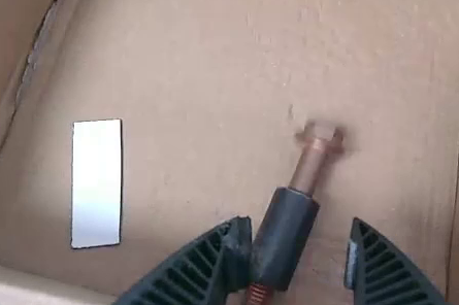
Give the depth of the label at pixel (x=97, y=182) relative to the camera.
18.0 centimetres
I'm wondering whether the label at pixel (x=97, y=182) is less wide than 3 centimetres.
yes
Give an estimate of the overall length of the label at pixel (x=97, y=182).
5.0 centimetres
